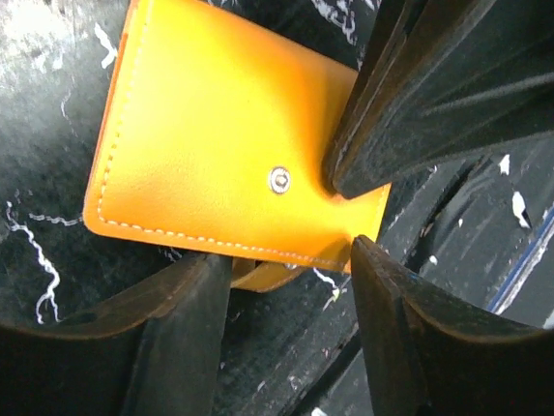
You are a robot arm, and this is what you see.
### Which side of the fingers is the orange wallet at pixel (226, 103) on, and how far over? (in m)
Left 0.018 m.

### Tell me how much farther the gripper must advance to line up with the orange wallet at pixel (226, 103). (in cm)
1.4 cm.

